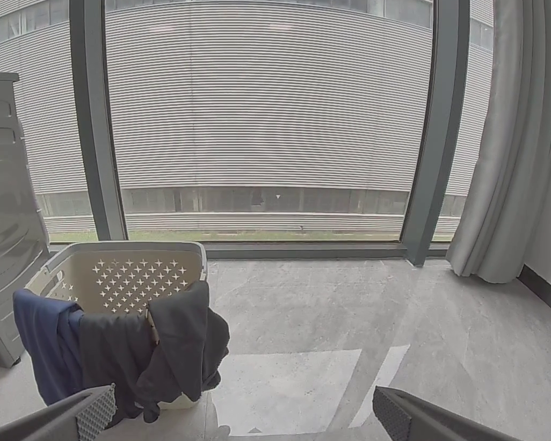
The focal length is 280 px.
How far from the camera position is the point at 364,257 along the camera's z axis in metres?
1.380

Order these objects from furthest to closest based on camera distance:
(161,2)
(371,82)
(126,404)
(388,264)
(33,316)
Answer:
(388,264) → (371,82) → (161,2) → (126,404) → (33,316)

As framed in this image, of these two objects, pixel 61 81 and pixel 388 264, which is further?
pixel 388 264

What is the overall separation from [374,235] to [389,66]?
0.809m

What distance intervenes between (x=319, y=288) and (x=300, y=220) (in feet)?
1.213

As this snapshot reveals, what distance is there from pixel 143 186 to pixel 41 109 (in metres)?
0.595

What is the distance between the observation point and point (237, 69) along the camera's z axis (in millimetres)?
1059

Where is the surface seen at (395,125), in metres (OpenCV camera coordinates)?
(0.557, -0.441, 1.240)

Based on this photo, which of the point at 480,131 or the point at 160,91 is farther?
the point at 480,131

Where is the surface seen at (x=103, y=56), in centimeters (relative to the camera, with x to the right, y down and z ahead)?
(-67.2, -69.5, 92.9)

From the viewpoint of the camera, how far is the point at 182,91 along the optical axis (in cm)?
105.6

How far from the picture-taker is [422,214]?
129.0 centimetres

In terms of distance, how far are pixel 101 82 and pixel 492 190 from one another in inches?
66.10

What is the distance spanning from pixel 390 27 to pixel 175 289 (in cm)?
133.6

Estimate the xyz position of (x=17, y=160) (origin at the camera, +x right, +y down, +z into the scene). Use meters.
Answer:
(-0.774, -0.208, 0.633)

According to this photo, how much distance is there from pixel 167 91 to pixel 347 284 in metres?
1.092

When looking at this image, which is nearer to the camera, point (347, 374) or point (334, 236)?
point (347, 374)

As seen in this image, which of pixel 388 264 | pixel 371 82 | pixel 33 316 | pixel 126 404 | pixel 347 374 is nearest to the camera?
pixel 33 316

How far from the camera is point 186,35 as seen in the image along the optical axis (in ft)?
3.190

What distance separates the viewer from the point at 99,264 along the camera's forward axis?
0.631m

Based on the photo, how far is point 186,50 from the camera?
3.271ft

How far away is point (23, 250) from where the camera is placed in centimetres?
65.8

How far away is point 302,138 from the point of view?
1.208 meters
